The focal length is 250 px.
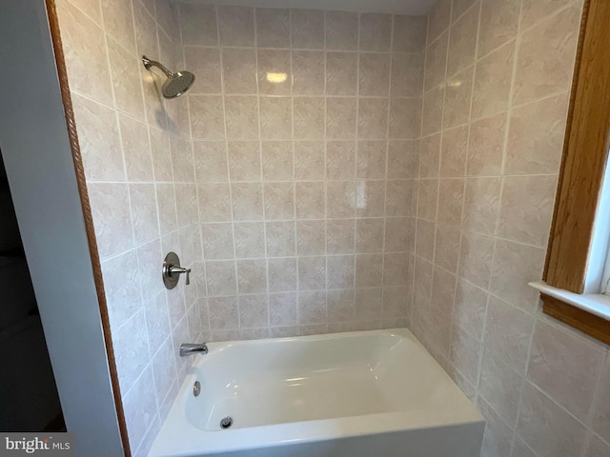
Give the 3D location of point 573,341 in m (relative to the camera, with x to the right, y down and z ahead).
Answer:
(0.72, 0.30, 0.67)

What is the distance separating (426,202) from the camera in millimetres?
1368

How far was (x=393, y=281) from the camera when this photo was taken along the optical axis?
62.9 inches

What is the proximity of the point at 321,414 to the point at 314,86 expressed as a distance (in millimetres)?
1813

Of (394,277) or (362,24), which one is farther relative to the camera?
(394,277)

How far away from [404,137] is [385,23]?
59cm

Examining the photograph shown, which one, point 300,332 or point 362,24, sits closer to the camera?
point 362,24

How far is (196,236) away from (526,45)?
62.7 inches

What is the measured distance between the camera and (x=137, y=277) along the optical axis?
2.81ft

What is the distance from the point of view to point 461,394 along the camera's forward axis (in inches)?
43.8

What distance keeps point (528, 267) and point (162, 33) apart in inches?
67.3

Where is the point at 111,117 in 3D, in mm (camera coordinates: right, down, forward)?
(-590, -339, 760)

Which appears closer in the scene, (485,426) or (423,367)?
(485,426)

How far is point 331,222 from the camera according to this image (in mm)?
1491

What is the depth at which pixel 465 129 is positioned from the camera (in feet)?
3.44

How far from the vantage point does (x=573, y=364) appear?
0.67 metres

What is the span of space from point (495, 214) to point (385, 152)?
0.70 metres

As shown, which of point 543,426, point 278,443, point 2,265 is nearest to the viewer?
point 543,426

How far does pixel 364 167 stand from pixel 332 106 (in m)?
0.38

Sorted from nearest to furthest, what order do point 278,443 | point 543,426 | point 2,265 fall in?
point 543,426, point 278,443, point 2,265

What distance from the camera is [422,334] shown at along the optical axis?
1.47 meters

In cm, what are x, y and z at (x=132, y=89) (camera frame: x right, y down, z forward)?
(-61, -49, 87)

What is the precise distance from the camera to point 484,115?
3.11 ft
